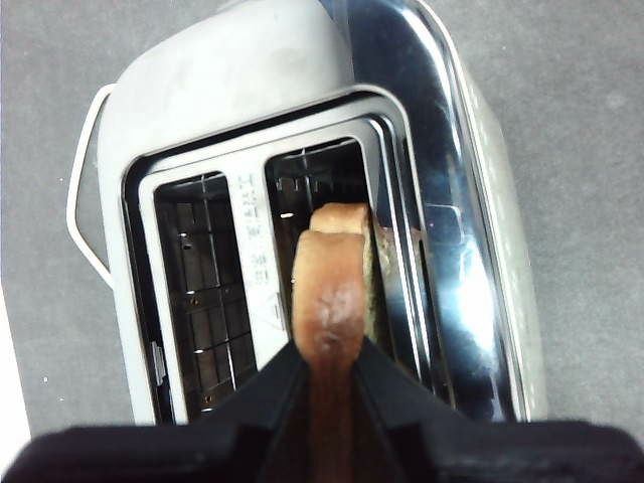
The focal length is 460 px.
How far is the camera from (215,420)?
7.8cm

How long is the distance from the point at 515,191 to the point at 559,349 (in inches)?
4.10

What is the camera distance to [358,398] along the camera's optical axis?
0.314ft

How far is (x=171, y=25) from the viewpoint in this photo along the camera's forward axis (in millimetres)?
402

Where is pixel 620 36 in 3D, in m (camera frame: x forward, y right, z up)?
(0.263, 0.167, 0.119)

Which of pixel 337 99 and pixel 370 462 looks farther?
pixel 337 99

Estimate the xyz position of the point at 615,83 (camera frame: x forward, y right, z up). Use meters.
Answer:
(0.266, 0.166, 0.093)

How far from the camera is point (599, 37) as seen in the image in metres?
0.268

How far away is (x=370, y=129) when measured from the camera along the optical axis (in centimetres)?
14.2

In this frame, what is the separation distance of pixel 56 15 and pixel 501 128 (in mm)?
451

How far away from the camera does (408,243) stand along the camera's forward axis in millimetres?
140

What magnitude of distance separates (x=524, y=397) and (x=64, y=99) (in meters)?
0.506

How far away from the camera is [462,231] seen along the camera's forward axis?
0.133m

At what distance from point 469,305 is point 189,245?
0.122 m

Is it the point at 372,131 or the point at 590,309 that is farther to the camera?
the point at 590,309

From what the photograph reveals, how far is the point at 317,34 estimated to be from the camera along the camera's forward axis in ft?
0.474

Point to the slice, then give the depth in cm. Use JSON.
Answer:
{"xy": [331, 303], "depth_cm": 9.9}

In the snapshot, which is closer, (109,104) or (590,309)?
(109,104)
